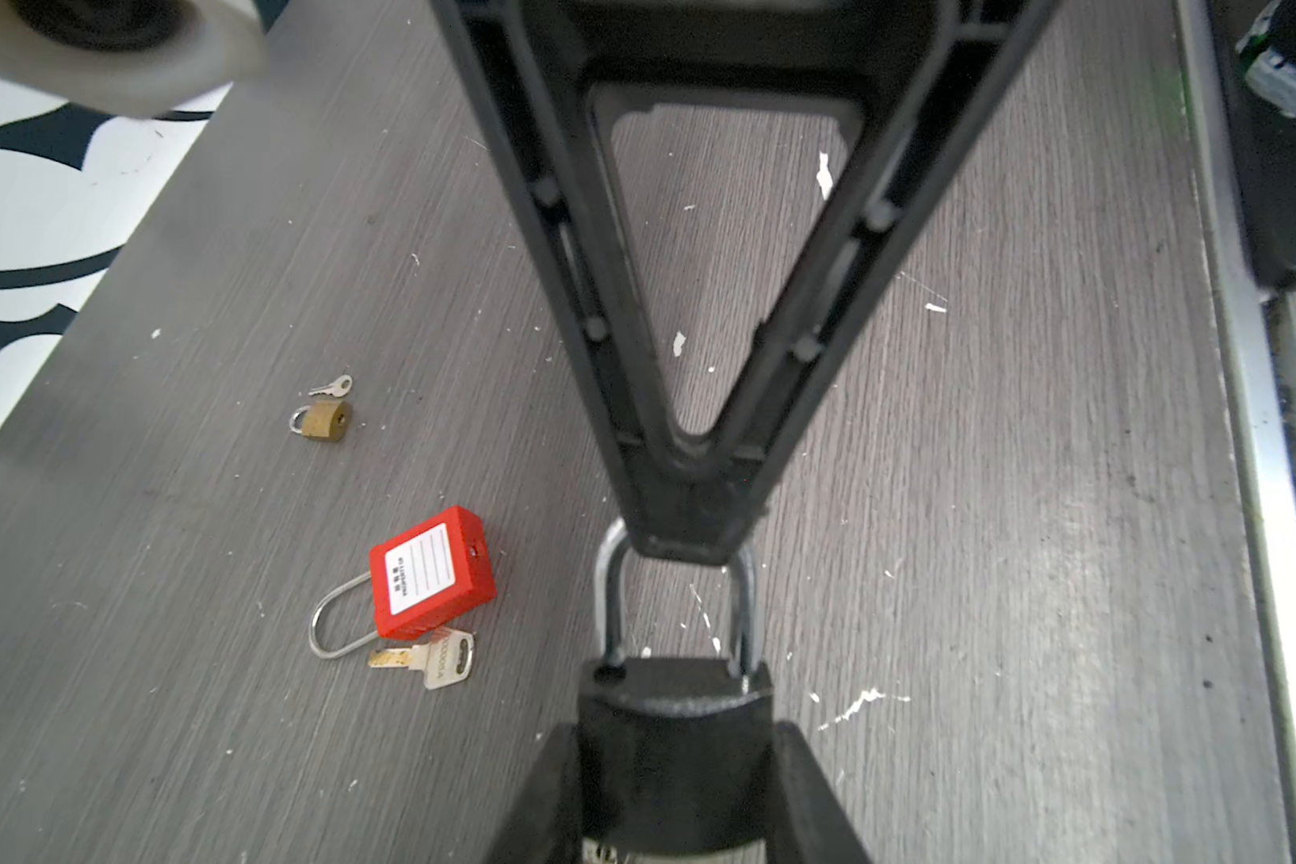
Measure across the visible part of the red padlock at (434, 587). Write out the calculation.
Real size ≈ 4.1 cm
Edges: (406, 532), (451, 619)
Apparent size = √((451 - 406)² + (619 - 532)²) = 98 px
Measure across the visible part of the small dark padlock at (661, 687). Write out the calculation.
Real size ≈ 3.1 cm
Edges: (579, 687), (772, 687)
Apparent size = 772 - 579 = 193 px
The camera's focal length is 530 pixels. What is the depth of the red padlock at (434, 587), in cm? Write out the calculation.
Depth = focal length · real size / apparent size = 530 · 4.1 / 98 = 22.2 cm
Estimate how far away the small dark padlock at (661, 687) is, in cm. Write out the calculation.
Depth = focal length · real size / apparent size = 530 · 3.1 / 193 = 8.5 cm
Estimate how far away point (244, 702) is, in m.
0.247
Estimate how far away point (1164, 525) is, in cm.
18.1
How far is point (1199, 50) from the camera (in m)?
0.244
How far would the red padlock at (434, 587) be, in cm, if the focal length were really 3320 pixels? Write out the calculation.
Depth = focal length · real size / apparent size = 3320 · 4.1 / 98 = 138.9 cm
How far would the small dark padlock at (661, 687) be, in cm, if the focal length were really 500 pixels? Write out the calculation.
Depth = focal length · real size / apparent size = 500 · 3.1 / 193 = 8.0 cm
